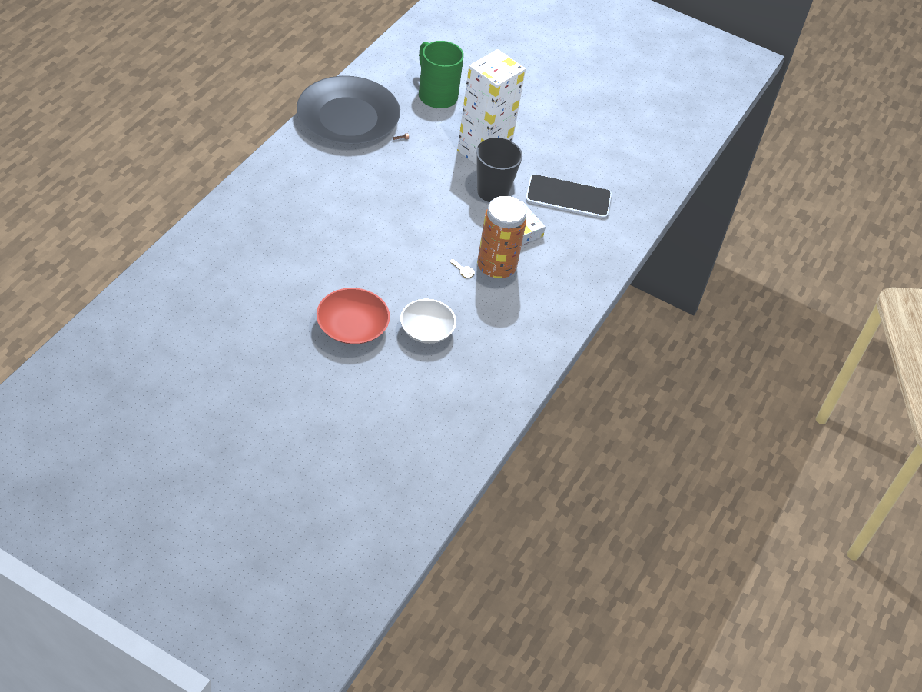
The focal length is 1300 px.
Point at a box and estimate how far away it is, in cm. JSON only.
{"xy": [490, 101], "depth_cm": 229.5}
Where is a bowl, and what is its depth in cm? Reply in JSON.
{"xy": [353, 315], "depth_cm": 214.8}
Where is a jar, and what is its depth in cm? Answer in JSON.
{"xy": [502, 237], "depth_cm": 215.7}
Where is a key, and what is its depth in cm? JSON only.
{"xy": [464, 270], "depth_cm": 224.1}
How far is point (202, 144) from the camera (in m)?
3.579
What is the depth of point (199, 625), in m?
1.771
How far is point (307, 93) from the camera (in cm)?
246.9
